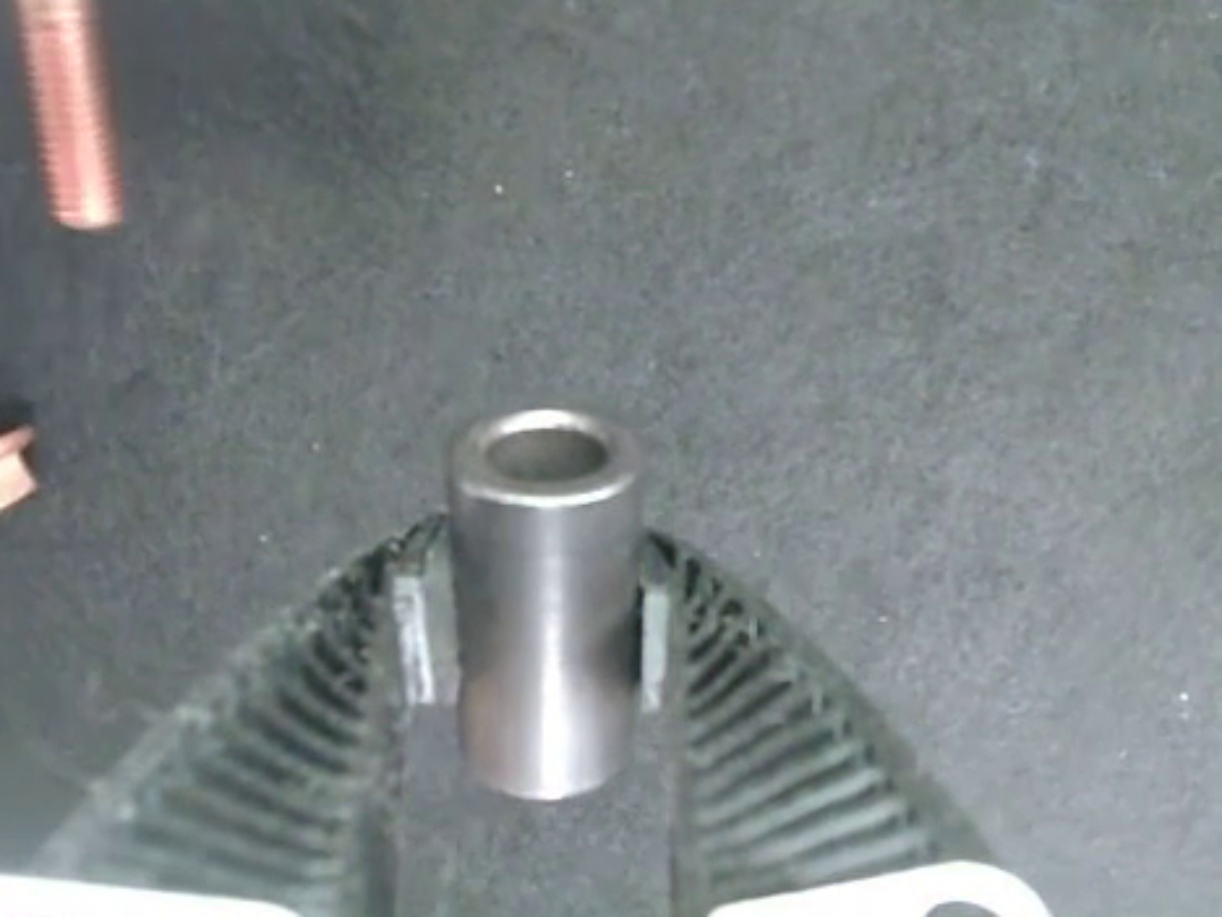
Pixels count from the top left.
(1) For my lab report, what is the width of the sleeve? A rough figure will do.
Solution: About 2cm.
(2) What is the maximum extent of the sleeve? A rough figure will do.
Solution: About 4cm.
